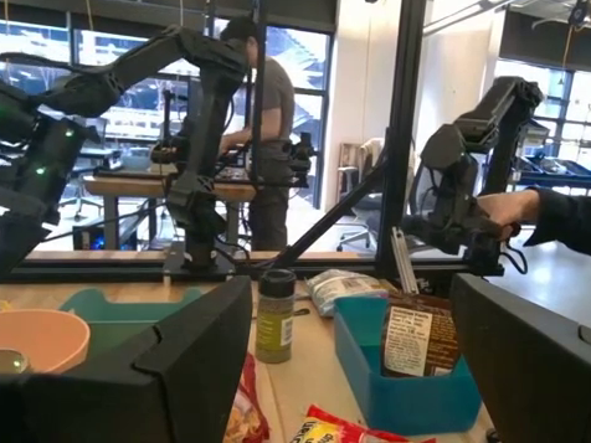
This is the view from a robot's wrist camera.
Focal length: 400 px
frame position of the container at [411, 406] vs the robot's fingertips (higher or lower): lower
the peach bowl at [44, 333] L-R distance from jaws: left 29 cm
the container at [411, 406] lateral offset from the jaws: right 7 cm
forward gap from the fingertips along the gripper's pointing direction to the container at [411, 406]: 19 cm
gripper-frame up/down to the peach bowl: down 18 cm
